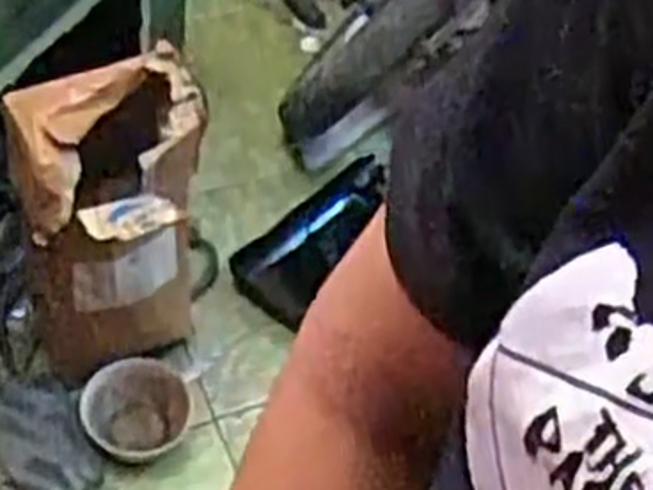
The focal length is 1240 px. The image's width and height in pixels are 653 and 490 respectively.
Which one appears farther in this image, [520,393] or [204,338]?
[204,338]

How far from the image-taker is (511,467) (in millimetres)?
306

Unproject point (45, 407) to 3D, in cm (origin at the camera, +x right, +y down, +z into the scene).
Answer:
(-37.1, 21.5, 162.5)

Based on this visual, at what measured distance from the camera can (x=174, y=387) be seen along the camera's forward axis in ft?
5.375

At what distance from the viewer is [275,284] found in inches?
72.64

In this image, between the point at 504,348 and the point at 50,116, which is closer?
the point at 504,348

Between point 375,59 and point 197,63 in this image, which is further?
point 197,63

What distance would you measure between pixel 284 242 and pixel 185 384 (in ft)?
0.947

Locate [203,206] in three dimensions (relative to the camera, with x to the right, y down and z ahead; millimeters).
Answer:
(-186, -57, 1864)

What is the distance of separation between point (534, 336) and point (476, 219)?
1.427 metres

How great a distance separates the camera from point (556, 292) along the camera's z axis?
0.294 meters

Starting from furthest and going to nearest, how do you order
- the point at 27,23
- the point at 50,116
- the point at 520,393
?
the point at 27,23, the point at 50,116, the point at 520,393

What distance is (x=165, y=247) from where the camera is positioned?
1543mm

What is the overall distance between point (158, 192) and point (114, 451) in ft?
1.189

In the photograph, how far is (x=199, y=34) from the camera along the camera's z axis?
2047 mm

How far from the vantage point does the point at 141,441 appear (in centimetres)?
158.1

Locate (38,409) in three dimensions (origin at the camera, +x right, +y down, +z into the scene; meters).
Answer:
(-0.379, 0.216, 1.620)

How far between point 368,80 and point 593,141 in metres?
0.349

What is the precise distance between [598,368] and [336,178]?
159.5 cm

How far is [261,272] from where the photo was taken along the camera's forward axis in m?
1.826

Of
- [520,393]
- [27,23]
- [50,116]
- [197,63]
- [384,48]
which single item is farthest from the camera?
[197,63]

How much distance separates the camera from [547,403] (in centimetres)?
28.9

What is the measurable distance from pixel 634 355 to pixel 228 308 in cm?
153.4
